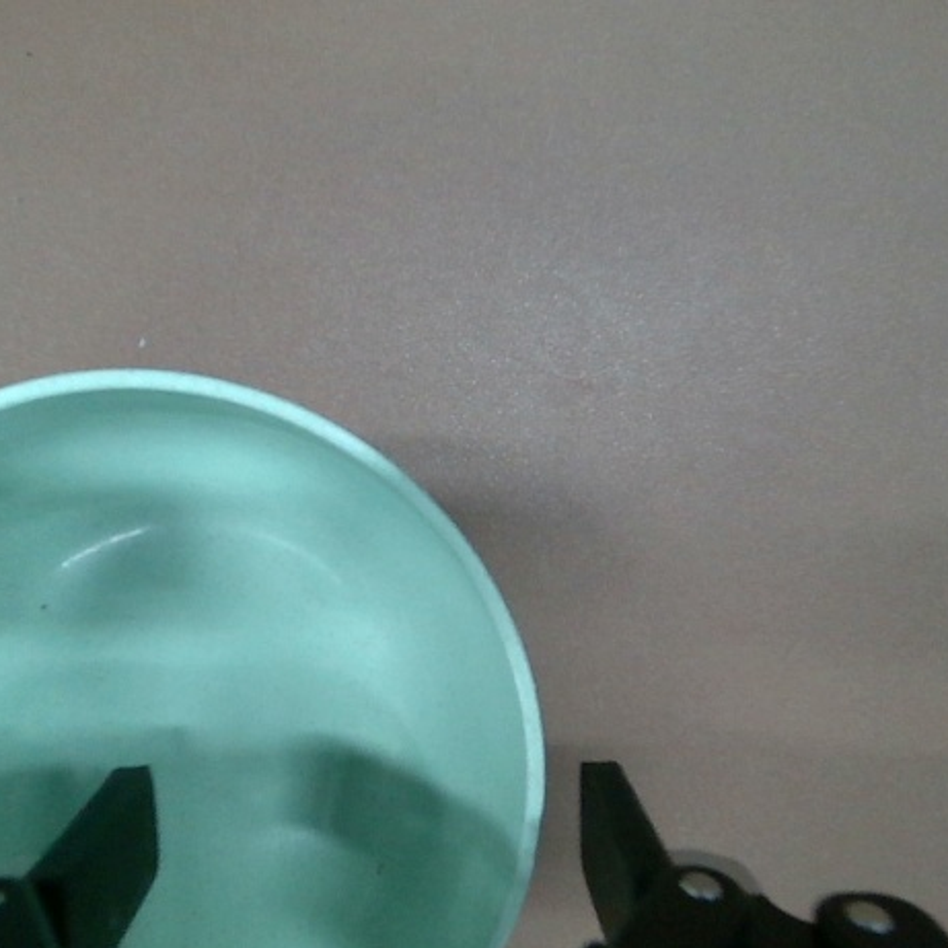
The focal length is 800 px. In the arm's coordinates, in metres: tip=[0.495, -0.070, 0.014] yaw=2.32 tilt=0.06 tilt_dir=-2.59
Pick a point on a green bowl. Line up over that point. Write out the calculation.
Green bowl: at (130, 620)
Going straight down, the gripper lands at: (369, 770)
Gap right in the image ≈ -0.053 m
Gap up in the image ≈ 0.033 m
Image right, in the arm's axes = (cos(yaw), sin(yaw)) = (cos(2.32), sin(2.32)) = (-0.681, 0.732)
Image up, in the arm's axes = (-sin(yaw), cos(yaw)) = (-0.732, -0.681)
Move = gap right * image right + gap up * image up = -0.053 * (-0.681, 0.732) + 0.033 * (-0.732, -0.681) = (0.012, -0.061) m
Goal = tip + move = (0.495, -0.070) + (0.012, -0.061) = (0.507, -0.131) m
Distance to move = sqrt(0.012^2 + (-0.061)^2) = 0.062 m
Lined up already (within 0.02 m)? 0.062 >= 0.02, so no
